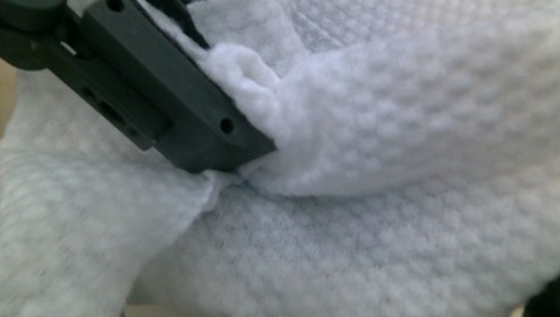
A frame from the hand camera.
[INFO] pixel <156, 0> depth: 6.3cm.
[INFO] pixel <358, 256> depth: 6.3cm.
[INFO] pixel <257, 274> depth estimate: 6.4cm.
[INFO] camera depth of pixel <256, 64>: 6.0cm.
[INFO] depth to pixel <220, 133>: 5.4cm.
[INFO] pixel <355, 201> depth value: 6.7cm.
